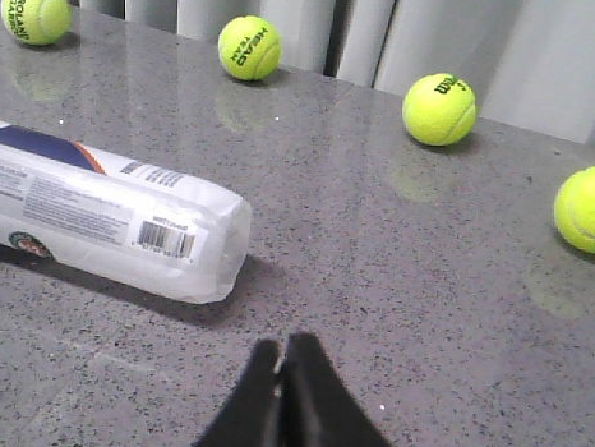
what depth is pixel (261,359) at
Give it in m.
Roughly 0.102 meters.

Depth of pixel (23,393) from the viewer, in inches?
Roughly 12.5 inches.

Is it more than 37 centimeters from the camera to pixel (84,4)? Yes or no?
Yes.

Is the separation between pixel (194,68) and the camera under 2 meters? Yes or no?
Yes.

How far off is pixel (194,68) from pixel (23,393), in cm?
Roughly 44.5 centimeters.

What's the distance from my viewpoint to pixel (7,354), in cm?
Roughly 33.6 centimeters.

